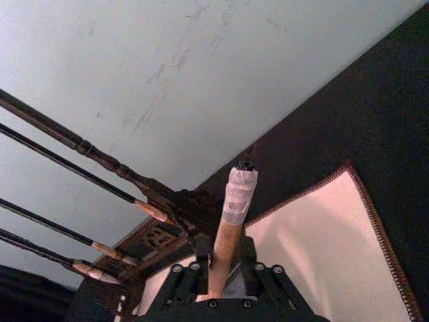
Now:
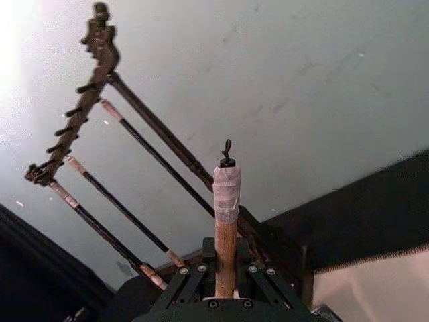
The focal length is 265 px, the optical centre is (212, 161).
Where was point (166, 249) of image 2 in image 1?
[90, 242]
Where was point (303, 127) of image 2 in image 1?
[212, 79]
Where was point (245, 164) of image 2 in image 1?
[165, 131]
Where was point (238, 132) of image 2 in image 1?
[147, 98]
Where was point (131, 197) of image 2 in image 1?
[56, 193]
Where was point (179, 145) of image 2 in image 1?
[56, 126]
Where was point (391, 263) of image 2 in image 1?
[307, 200]
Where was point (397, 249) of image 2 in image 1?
[312, 185]
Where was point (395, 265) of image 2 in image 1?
[310, 202]
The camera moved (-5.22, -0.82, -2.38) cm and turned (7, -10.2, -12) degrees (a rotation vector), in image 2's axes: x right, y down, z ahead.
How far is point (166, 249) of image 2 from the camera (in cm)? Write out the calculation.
Same point in image 1: (90, 242)
Lens distortion: small
With the camera's turn undone = (90, 242) rotated by (-7, 10.2, 12) degrees = (123, 250)
Disparity in x = 123 − 166 = -43 px
Pixels from centre = 123 − 212 = -89 px
Depth = (focal length × move right − pixels from centre × move ahead) / disparity = (265 × (-5.22) − (-89) × (-2.38)) / (-43) = (-1383.3 − 211.82) / (-43) = -1595.12 / (-43) = 37.1 cm
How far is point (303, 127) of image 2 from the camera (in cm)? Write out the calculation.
Same point in image 1: (212, 79)
Lens distortion: small
With the camera's turn undone = (212, 79) rotated by (-7, 10.2, 12) degrees = (272, 119)
Disparity in x = 272 − 303 = -31 px
Pixels from centre = 272 − 212 = 60 px
Depth = (focal length × move right − pixels from centre × move ahead) / disparity = (265 × (-5.22) − 60 × (-2.38)) / (-31) = (-1383.3 − (-142.8)) / (-31) = -1240.5 / (-31) = 40.0 cm
